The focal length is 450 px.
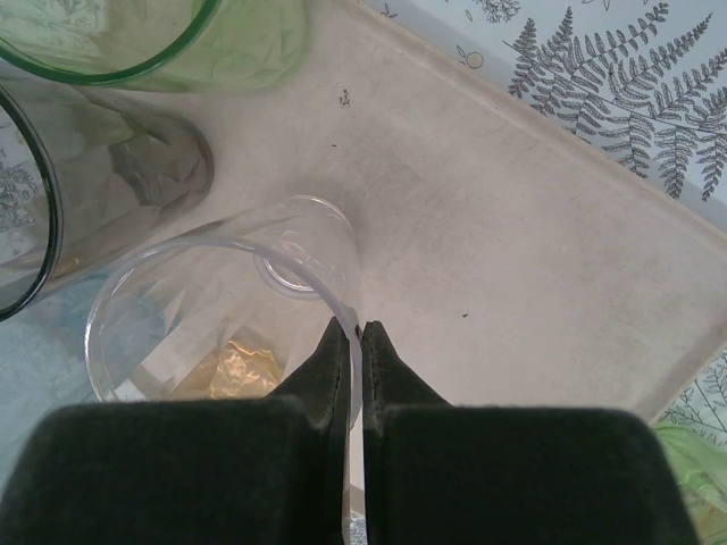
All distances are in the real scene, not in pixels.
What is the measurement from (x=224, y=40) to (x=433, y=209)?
152 mm

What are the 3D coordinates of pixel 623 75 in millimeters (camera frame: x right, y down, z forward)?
(132, -100, 227)

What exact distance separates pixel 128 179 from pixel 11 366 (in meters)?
0.239

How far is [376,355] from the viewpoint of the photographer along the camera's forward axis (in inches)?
4.19

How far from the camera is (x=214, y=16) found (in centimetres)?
10.6

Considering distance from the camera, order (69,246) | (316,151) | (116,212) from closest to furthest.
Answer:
1. (69,246)
2. (116,212)
3. (316,151)

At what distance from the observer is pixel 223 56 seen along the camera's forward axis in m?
0.134

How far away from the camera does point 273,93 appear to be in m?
0.240

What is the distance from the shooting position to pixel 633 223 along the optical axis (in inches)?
9.62

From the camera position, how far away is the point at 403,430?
3.7 centimetres

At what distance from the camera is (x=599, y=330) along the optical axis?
26.3 cm

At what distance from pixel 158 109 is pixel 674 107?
268 millimetres

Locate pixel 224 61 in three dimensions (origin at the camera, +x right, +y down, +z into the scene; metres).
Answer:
(-0.044, -0.065, 0.138)

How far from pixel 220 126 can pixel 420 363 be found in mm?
182

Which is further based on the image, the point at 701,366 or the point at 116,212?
the point at 701,366

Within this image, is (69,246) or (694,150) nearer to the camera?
(69,246)

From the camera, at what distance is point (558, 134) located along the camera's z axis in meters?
0.236
